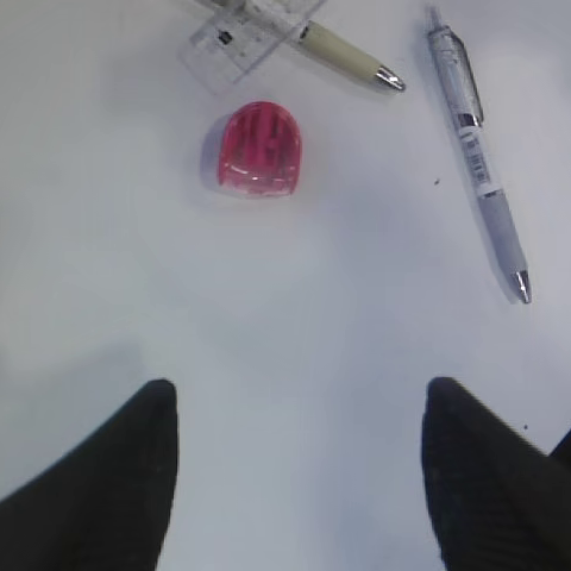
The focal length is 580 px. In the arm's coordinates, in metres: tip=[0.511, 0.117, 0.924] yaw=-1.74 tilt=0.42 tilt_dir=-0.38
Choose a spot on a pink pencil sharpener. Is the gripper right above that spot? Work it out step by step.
Pink pencil sharpener: pixel (259, 157)
Where the gripper would land: (267, 348)
Error right in the picture: about -0.004 m
Error up in the picture: about 0.085 m
Picture right, in the arm's axes = (cos(yaw), sin(yaw)) = (cos(-1.74), sin(-1.74)) = (-0.168, -0.986)
Picture up, in the arm's axes = (-sin(yaw), cos(yaw)) = (0.986, -0.168)
Move = error right * picture right + error up * picture up = -0.004 * (-0.168, -0.986) + 0.085 * (0.986, -0.168) = (0.084, -0.010) m
Goal = tip + move = (0.511, 0.117) + (0.084, -0.010) = (0.595, 0.107) m
Distance to move = sqrt(0.084^2 + (-0.010)^2) = 0.085 m
Lined up (within 0.02 m)? 0.085 >= 0.02, so no
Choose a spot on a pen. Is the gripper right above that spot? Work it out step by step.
Pen: pixel (450, 54)
Where the gripper would land: (267, 348)
Error right in the picture: about 0.086 m
Error up in the picture: about 0.139 m
Picture right, in the arm's axes = (cos(yaw), sin(yaw)) = (cos(-1.74), sin(-1.74)) = (-0.168, -0.986)
Picture up, in the arm's axes = (-sin(yaw), cos(yaw)) = (0.986, -0.168)
Move = error right * picture right + error up * picture up = 0.086 * (-0.168, -0.986) + 0.139 * (0.986, -0.168) = (0.123, -0.108) m
Goal = tip + move = (0.511, 0.117) + (0.123, -0.108) = (0.634, 0.009) m
Distance to move = sqrt(0.123^2 + (-0.108)^2) = 0.164 m
Lined up (within 0.02 m)? 0.164 >= 0.02, so no
